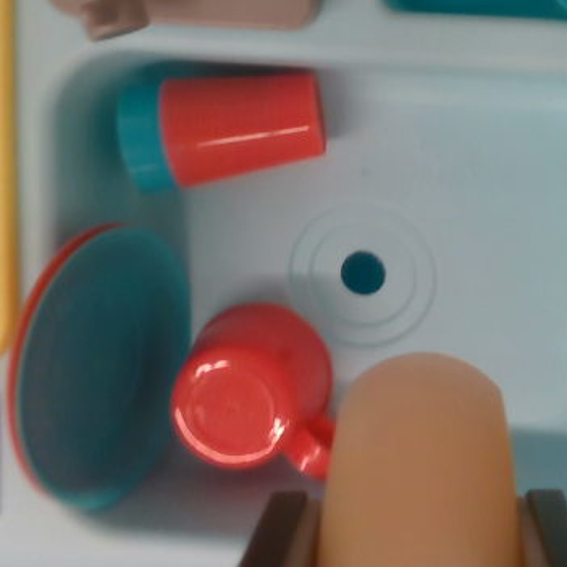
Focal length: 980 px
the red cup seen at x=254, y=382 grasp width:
60mm.
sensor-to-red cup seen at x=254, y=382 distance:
355mm.
